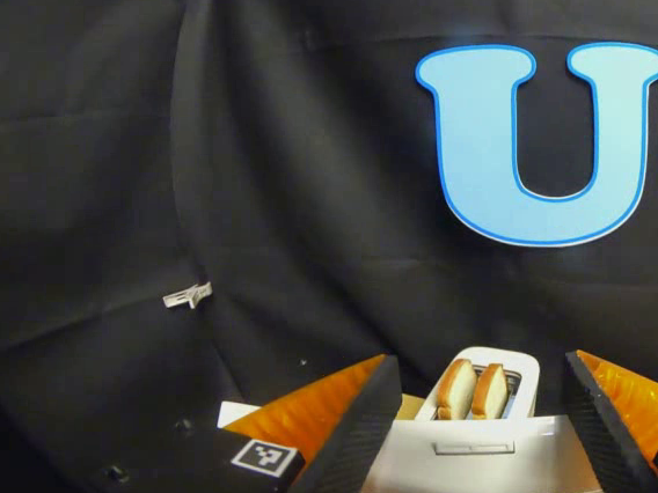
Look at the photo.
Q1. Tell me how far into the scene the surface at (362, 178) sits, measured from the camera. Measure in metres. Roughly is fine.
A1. About 0.53 m

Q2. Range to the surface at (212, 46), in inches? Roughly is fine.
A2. About 24 in

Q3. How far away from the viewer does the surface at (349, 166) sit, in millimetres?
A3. About 534 mm

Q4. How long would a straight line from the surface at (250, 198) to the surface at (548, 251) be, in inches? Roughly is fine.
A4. About 20 in

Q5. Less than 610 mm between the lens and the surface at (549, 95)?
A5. Yes

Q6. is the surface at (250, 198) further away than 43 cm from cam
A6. Yes

